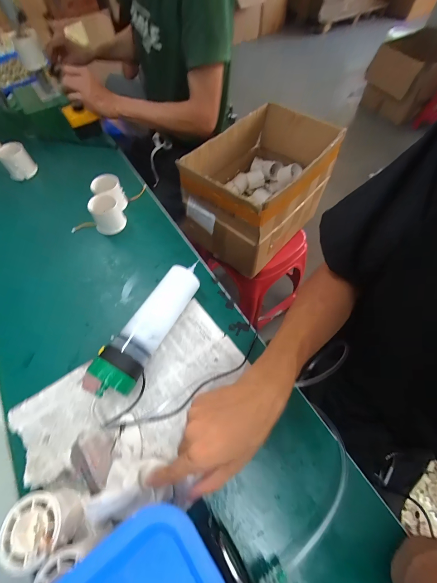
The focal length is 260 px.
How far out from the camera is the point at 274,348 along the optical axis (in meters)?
0.300

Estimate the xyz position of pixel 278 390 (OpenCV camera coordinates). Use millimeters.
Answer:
(62, 103, 267)

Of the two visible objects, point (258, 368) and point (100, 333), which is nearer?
point (258, 368)

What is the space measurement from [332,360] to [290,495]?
7.83 inches

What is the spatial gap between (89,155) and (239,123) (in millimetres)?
392

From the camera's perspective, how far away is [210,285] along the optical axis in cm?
43.4

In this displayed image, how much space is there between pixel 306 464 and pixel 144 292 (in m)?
0.336

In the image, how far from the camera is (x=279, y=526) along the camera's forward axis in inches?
11.22

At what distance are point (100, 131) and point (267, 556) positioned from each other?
84.9 cm

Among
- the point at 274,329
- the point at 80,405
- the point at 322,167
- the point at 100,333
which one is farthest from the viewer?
the point at 274,329

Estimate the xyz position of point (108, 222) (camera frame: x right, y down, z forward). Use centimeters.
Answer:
(-20.5, -12.8, 47.4)

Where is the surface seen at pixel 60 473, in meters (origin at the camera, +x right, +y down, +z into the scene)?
(-0.186, 0.215, 0.301)

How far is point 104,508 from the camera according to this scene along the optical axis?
0.254 metres

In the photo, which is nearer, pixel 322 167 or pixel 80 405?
pixel 80 405

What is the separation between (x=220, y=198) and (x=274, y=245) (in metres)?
0.221

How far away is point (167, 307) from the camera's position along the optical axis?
37.1 cm

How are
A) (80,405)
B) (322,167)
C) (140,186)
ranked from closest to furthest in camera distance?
(80,405) < (140,186) < (322,167)

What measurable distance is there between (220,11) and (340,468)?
0.969 metres

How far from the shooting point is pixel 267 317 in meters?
1.088

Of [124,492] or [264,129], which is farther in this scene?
[264,129]

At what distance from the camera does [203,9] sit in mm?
634

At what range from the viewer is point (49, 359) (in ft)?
1.266

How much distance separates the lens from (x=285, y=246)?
2.784 ft
